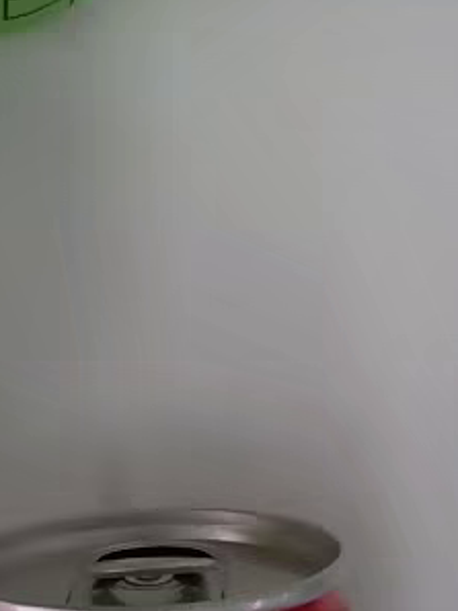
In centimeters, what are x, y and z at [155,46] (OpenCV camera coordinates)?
(-1.4, -4.7, 14.8)

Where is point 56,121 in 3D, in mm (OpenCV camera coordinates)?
(-30, -32, 141)

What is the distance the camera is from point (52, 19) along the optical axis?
14.3 cm

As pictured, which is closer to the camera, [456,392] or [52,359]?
[52,359]

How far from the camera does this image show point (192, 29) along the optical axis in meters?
0.150

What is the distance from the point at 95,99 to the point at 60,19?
15mm

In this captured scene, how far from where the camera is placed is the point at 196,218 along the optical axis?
14.6 cm

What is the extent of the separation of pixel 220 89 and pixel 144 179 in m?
0.023

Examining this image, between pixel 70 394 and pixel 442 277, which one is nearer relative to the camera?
pixel 70 394

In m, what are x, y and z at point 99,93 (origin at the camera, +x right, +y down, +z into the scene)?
(-0.023, -0.038, 0.144)

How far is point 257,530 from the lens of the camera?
14.1 centimetres

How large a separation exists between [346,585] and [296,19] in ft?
0.346

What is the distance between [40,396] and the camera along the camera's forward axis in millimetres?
135

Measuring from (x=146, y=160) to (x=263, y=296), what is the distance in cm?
3.2

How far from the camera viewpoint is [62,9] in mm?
138

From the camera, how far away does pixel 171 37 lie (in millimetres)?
149

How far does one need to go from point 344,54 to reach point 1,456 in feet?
0.322

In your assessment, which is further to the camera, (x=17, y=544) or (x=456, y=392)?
(x=456, y=392)

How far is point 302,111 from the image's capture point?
155 millimetres

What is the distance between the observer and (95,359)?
5.44 inches

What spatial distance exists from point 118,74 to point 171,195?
0.024 m
